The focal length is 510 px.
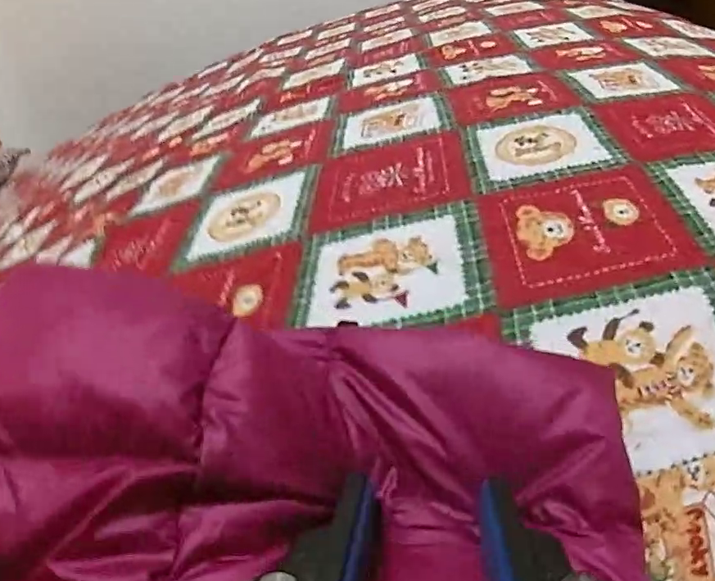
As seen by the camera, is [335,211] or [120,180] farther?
[120,180]

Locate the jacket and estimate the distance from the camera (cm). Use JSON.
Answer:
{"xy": [239, 462], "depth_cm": 12.9}

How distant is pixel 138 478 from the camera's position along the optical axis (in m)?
0.133

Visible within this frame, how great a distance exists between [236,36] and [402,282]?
6.426 ft

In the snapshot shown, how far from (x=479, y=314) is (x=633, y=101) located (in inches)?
9.83

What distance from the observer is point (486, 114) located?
14.19 inches

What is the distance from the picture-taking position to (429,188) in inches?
11.68

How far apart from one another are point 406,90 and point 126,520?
1.417 feet

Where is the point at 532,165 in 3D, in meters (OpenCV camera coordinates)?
(0.102, -0.077, 0.284)

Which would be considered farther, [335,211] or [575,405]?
[335,211]

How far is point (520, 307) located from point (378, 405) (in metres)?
0.090

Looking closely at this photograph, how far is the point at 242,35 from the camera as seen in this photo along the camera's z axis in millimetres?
1820

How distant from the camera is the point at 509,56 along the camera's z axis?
0.471 m

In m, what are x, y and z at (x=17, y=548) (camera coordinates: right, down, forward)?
(-0.113, 0.075, 0.119)

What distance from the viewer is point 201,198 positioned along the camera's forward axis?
407 mm

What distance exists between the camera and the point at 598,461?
0.110 m

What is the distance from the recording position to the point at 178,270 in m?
0.323
